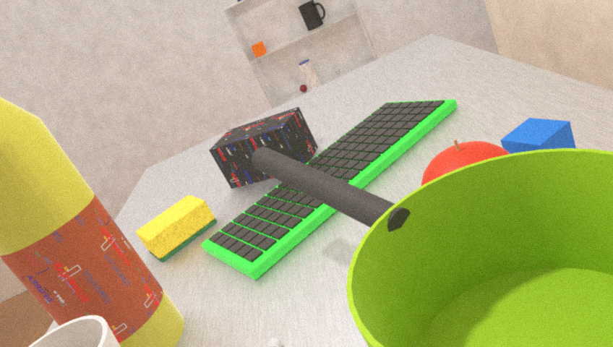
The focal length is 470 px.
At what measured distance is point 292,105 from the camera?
1021 millimetres

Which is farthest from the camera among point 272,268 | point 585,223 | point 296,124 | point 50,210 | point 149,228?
point 296,124

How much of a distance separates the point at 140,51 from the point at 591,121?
8.503 ft

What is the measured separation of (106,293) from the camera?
1.318 ft

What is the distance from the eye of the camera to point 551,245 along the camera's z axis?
317 millimetres

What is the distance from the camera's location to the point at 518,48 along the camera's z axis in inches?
38.33

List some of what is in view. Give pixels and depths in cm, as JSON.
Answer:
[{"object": "box", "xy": [266, 133], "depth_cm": 66.4}, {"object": "sponge", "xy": [176, 227], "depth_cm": 62.0}, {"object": "keyboard", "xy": [342, 160], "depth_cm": 60.5}]

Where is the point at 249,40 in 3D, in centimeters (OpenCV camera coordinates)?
(-26.0, -61.0, 216.5)

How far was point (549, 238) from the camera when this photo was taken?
0.315 metres

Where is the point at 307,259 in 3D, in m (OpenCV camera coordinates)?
(0.001, 0.086, 0.476)

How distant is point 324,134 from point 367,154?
0.195 m

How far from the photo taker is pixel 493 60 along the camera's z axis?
0.731 metres

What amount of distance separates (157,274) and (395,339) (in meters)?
0.385

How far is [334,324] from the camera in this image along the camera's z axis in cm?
37.8

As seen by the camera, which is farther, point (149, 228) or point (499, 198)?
point (149, 228)

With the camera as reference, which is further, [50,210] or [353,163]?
[353,163]

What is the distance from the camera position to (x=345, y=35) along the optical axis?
7.085ft

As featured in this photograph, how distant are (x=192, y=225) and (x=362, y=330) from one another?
44.6cm
